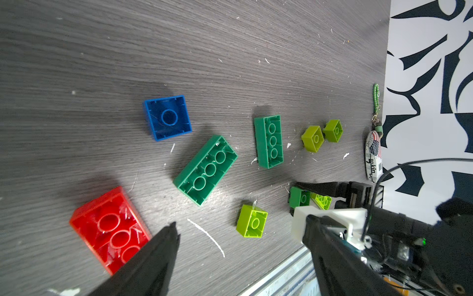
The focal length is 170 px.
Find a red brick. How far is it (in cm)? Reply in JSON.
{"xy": [110, 231], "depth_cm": 12.2}
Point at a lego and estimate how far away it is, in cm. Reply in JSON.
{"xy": [206, 170], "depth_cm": 17.1}
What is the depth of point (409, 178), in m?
0.582
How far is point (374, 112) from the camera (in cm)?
52.2
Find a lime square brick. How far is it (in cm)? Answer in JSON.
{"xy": [251, 221], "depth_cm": 21.0}
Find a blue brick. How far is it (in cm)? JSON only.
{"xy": [168, 117], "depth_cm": 14.2}
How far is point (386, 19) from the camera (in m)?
0.535
